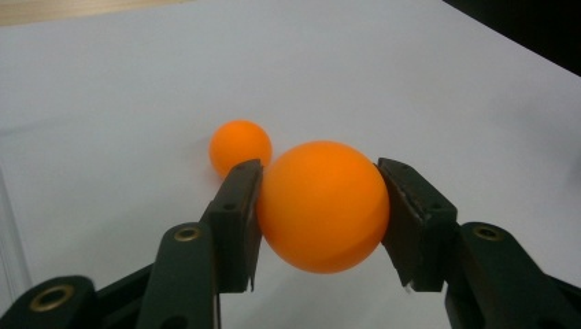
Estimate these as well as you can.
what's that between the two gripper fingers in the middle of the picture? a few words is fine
an orange ball
Can you tell how far pixel (159, 44) is from the camera? Report lengths in cm. A rough figure will do. Leave out the unit.
27
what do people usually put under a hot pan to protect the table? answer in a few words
a trivet or heat mat
Checking: how far is pixel (329, 169) from pixel (326, 258)? Report lengths in cm. A rough figure will do. Leave out the unit.
2
Tell me how far into the scene the orange ball @ (322, 206) sits, measured from the camera. Report lengths in cm. A rough figure will do. Leave out the unit.
7
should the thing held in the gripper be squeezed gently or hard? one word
gently
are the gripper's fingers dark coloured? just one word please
yes
